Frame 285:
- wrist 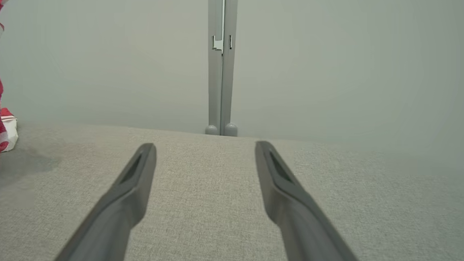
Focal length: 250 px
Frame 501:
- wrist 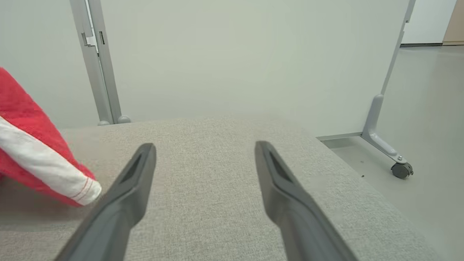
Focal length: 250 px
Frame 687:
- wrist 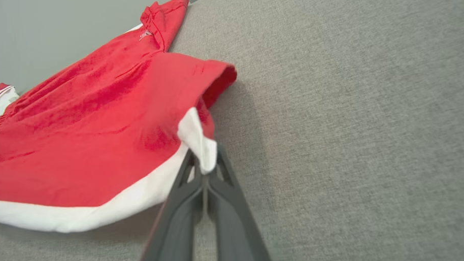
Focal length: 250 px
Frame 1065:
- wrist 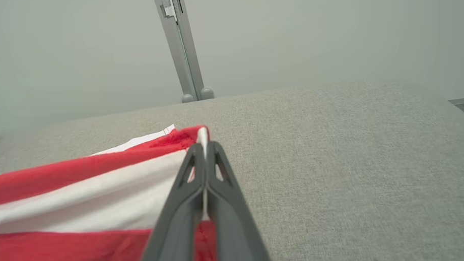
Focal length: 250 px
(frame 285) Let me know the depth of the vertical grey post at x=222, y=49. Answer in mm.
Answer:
657 millimeters.
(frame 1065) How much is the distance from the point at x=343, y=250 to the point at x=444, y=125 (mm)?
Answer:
They're about 219 millimeters apart.
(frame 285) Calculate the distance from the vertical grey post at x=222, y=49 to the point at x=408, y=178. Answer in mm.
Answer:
About 481 millimeters apart.
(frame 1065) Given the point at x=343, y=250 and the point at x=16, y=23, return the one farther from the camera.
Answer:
The point at x=16, y=23 sits farther back.
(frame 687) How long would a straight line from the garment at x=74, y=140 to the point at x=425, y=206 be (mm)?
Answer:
My estimate is 237 millimeters.
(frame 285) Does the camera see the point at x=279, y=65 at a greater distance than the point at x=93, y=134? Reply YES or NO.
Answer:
YES
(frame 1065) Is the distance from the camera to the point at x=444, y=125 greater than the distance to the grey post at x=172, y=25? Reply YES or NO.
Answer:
NO
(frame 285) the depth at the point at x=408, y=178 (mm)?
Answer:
I'd say 373 millimeters.
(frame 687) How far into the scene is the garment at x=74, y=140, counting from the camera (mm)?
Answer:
200 millimeters, roughly.
